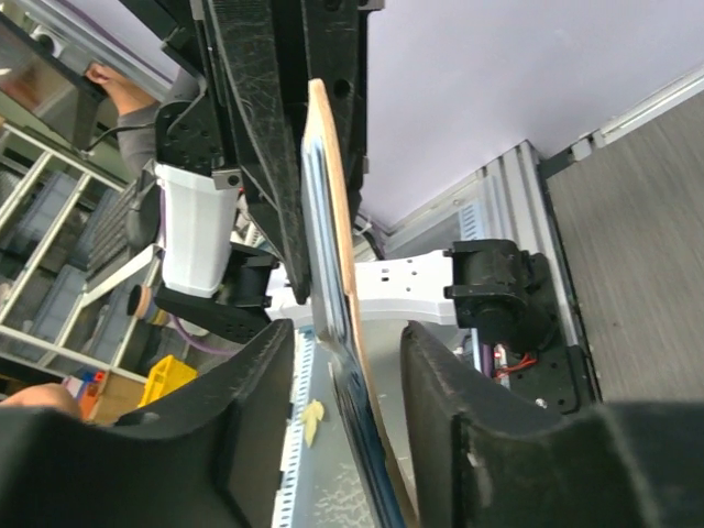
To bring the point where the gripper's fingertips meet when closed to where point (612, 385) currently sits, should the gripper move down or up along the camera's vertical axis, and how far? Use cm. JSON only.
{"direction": "down", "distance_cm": 9.5}

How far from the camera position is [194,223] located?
1.301 ft

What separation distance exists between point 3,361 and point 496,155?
3592 millimetres

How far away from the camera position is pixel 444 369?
98 millimetres

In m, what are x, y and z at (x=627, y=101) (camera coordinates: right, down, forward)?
(0.375, -0.221, 0.642)

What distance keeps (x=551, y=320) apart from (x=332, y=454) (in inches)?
14.75

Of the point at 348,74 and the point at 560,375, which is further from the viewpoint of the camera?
the point at 560,375

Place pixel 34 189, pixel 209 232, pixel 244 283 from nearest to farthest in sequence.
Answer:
pixel 209 232 < pixel 244 283 < pixel 34 189

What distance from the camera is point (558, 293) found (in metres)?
0.533

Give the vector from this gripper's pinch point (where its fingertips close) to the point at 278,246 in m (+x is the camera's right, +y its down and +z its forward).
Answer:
(-0.030, -0.027, 0.061)

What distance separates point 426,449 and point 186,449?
0.051m

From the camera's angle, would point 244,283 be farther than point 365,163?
Yes

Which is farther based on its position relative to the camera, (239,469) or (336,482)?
(336,482)

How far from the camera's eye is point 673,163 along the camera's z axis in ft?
1.660

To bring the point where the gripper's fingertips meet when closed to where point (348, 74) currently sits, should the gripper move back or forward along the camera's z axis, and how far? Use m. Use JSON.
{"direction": "forward", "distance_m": 0.041}

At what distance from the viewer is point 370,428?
0.416 feet

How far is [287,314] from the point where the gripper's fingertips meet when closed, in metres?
0.346

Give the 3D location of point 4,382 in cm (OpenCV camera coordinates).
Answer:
(-241.7, 82.4, 327.7)

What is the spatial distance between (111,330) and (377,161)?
11.260 feet

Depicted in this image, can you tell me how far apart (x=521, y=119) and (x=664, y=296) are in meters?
0.338

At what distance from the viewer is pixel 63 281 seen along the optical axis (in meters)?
3.524

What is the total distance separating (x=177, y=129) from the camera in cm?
30.4

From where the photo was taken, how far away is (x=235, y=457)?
0.070m

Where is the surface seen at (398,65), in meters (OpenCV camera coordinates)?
(0.062, -0.262, 0.629)

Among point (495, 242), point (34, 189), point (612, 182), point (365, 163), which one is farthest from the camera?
point (34, 189)

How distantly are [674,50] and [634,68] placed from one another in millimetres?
46

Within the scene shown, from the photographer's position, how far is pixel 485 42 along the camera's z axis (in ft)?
1.956
